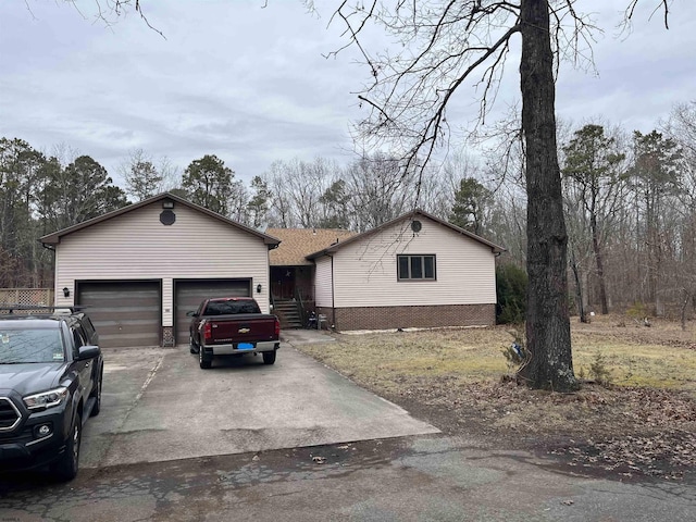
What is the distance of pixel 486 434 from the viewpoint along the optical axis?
672 centimetres

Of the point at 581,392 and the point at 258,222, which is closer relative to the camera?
the point at 581,392

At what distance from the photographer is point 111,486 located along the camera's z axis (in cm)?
507

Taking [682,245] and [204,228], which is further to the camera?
[682,245]

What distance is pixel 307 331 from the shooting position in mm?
24016

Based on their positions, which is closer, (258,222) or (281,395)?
(281,395)

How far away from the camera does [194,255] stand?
1878cm

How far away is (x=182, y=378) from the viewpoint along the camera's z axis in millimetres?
11508

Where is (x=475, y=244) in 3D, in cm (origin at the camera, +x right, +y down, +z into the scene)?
(623, -82, 2500)

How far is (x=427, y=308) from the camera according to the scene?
79.3 feet

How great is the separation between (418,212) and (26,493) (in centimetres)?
2046

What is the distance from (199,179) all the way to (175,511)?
42.0m

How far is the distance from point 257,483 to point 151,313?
14719 millimetres

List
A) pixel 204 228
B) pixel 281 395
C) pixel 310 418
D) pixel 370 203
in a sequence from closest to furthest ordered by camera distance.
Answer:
pixel 310 418 → pixel 281 395 → pixel 204 228 → pixel 370 203

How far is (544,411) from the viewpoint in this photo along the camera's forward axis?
7.58m

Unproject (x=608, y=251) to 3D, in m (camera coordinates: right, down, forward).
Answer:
(17.33, -0.61, 34.12)

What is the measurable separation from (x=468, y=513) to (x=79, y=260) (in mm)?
17323

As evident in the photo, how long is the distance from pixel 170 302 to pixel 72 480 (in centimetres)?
1365

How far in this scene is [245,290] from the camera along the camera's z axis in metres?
19.3

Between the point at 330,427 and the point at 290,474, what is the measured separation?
1.91 meters

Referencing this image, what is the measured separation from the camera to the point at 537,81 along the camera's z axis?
8.94 m

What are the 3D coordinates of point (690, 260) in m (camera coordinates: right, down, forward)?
(17.63, -0.03, 26.44)

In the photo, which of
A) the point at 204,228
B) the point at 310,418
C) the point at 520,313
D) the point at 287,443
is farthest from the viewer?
the point at 520,313
